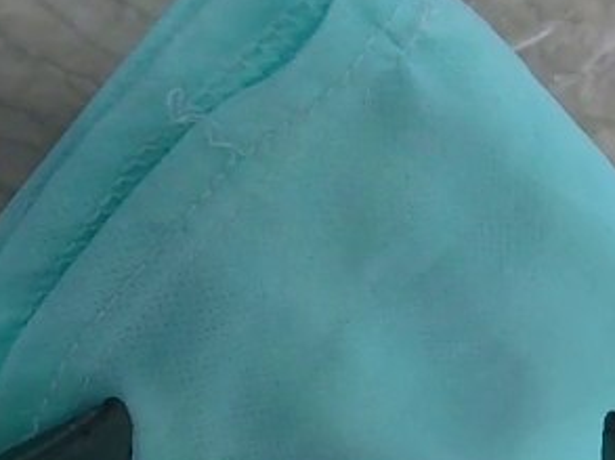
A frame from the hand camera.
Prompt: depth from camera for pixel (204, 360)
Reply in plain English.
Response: Maybe 15.2 cm.

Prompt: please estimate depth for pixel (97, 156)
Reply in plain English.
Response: 14.0 cm or so.

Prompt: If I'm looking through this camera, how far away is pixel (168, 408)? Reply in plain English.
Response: It's 15.2 cm away.

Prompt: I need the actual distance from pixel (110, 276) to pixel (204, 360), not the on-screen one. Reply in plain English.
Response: It comes to 2.3 cm.

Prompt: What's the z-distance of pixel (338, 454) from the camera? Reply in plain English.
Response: 16.5 cm.

